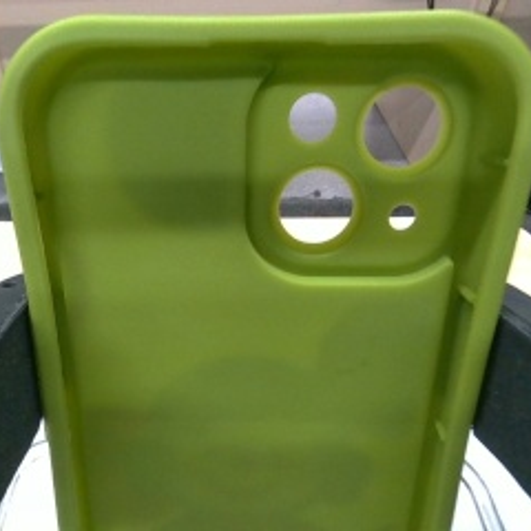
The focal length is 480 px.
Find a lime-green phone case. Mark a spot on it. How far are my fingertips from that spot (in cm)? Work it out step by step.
Where the fingertips would meet: at (242, 292), depth ~ 11.2 cm
Lime-green phone case: at (257, 332), depth ~ 8.0 cm
Ahead = object depth - fingertip depth = 8.0 - 11.2 = -3.2 cm
Right of the fingertips ~ 0.0 cm
Down from the fingertips ~ 0.5 cm
Straight-line distance = sqrt(ahead**2 + right**2 + down**2) = sqrt((-3.2)**2 + 0.0**2 + 0.5**2) = 3.2 cm
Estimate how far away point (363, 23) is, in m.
0.06
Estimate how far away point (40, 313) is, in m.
0.07
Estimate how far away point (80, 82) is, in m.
0.07
